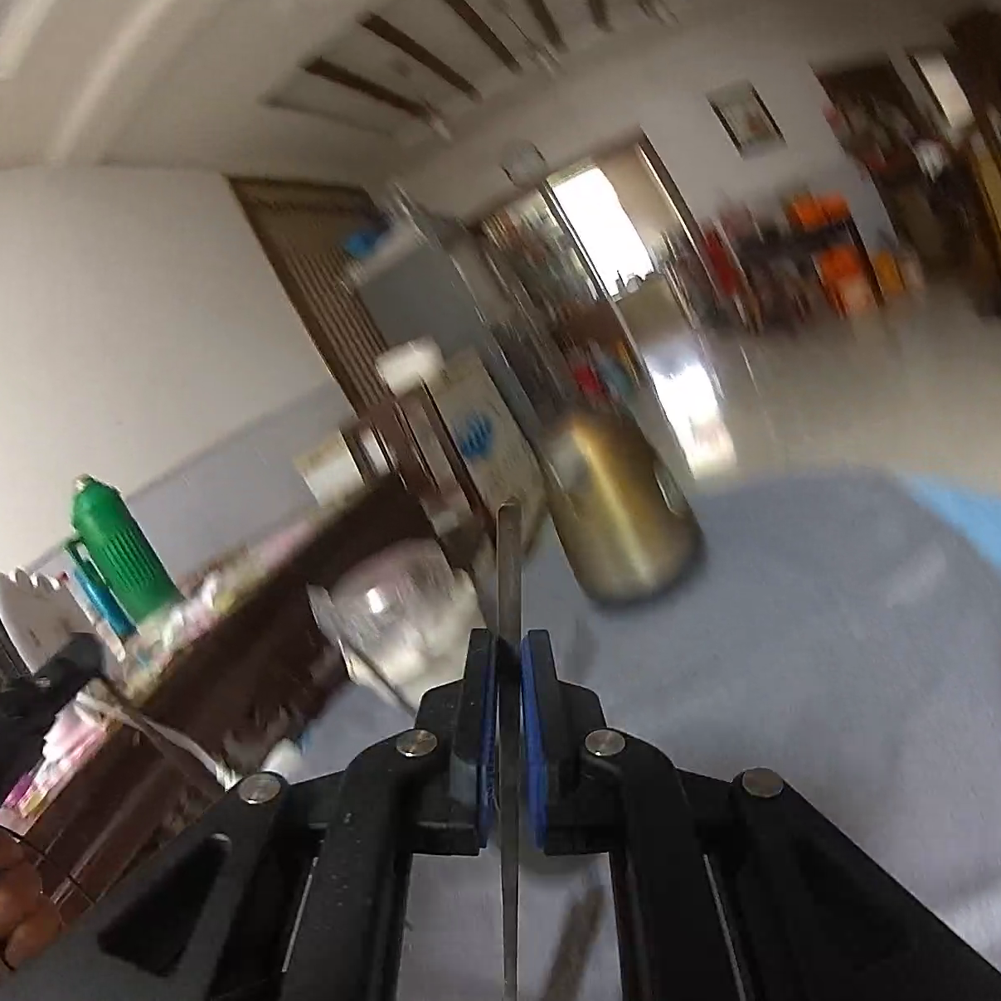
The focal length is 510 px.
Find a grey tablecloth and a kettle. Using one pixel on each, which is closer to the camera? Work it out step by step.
Grey tablecloth: at (867, 710), depth ~ 26.6 cm
Kettle: at (615, 512), depth ~ 50.0 cm
Comparison: 26.6 < 50.0
Closer: grey tablecloth
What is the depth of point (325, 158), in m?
2.772
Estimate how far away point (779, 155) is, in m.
3.032
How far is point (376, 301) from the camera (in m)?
2.860
